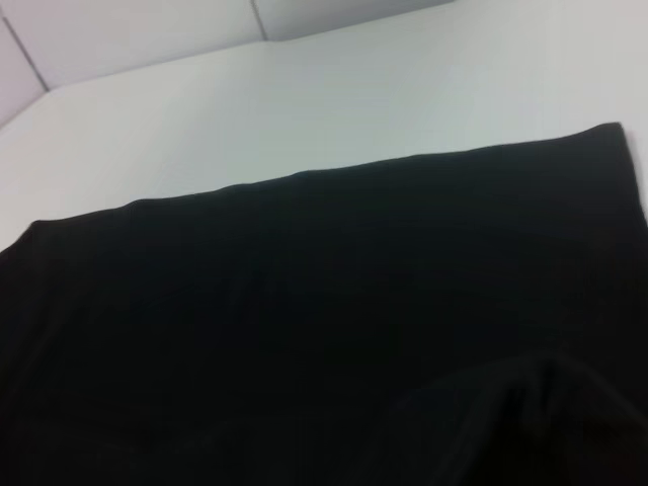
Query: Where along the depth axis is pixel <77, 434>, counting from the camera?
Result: 35.6cm
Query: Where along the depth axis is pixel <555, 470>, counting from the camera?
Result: 26.4cm
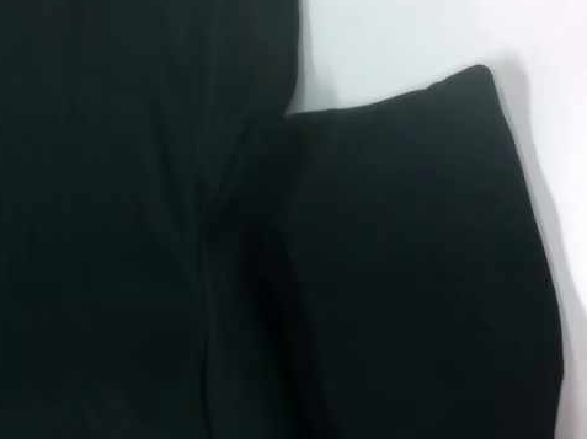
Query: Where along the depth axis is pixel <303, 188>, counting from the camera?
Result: 26.4cm
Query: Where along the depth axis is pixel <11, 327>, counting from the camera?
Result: 31.0cm
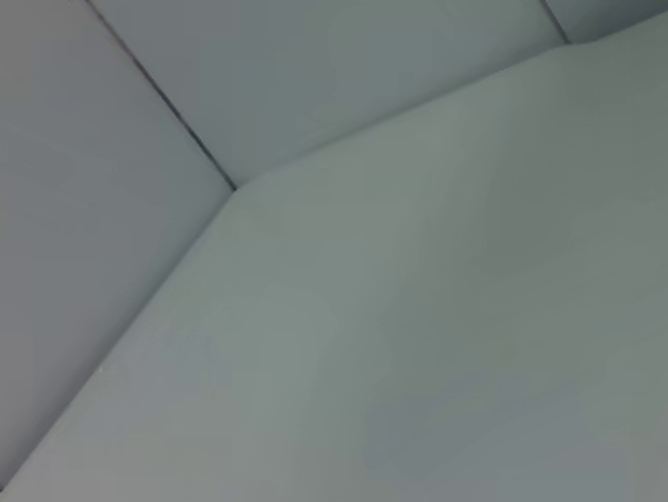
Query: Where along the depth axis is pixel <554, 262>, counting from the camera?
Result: 73.1cm
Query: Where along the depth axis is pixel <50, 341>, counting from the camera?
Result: 106.8cm
